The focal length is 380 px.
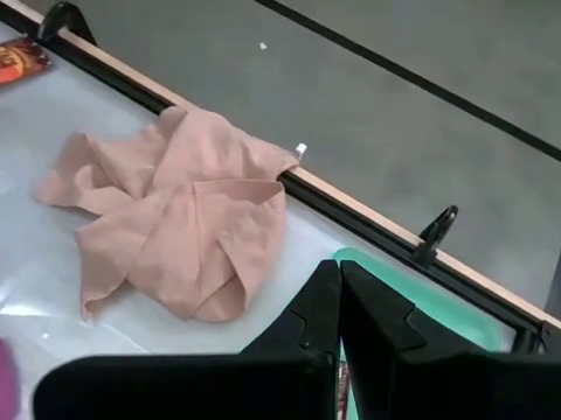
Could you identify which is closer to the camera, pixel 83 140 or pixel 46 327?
pixel 46 327

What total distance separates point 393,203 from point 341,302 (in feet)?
4.917

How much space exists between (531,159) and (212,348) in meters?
1.791

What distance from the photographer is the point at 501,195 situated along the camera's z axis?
61.41 inches

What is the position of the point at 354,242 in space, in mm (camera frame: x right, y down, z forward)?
(93, 40, 470)

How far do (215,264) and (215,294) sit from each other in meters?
0.033

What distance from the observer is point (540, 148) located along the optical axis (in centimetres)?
169.1

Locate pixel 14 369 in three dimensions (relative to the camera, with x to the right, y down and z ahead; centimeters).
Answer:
(-25.9, 15.6, 38.4)

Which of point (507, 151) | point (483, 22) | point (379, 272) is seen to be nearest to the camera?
point (379, 272)

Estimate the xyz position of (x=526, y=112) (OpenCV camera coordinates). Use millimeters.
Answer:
(1215, -482, 1787)

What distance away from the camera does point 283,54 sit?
6.041 feet

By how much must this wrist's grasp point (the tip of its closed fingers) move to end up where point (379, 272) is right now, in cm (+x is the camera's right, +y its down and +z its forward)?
(8.6, 4.6, 28.2)

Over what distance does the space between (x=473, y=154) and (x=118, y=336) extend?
166.7cm

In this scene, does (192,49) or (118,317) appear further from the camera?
(192,49)

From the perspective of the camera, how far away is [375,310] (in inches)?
2.84

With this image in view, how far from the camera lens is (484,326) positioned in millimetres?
379

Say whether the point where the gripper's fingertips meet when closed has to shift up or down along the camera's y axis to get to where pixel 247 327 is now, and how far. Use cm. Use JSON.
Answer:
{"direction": "down", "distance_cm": 10.9}

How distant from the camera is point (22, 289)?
41.9 cm

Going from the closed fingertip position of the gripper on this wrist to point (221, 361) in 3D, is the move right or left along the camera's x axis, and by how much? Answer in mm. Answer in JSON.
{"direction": "left", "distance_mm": 23}

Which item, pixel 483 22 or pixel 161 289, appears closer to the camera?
pixel 161 289

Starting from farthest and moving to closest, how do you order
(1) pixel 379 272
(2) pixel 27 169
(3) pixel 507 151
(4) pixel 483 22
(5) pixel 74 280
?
(4) pixel 483 22 → (3) pixel 507 151 → (2) pixel 27 169 → (5) pixel 74 280 → (1) pixel 379 272

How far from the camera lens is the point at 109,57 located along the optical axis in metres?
0.563

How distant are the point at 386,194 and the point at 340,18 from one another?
1.077m

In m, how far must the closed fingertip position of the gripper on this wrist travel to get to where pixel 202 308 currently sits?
0.324

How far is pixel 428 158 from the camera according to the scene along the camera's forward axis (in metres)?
1.624

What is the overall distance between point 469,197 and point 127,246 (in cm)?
149.2

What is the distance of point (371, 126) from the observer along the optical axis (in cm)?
168.0
